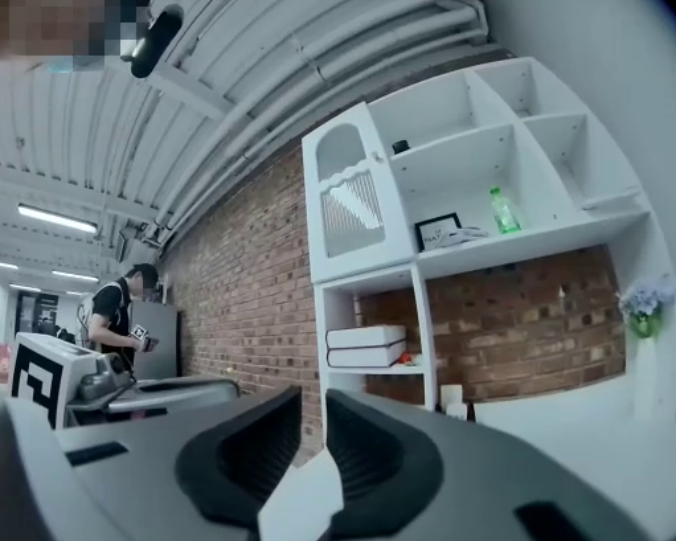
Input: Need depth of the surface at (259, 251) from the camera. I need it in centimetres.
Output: ~125.7 cm
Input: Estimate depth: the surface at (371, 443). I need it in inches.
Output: ~2.5 in
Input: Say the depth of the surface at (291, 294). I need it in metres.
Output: ~1.038 m
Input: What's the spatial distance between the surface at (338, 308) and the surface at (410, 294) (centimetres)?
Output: ~29.5 cm
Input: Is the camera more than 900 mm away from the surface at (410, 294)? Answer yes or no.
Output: no
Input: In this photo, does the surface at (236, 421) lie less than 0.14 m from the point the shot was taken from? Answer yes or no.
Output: yes
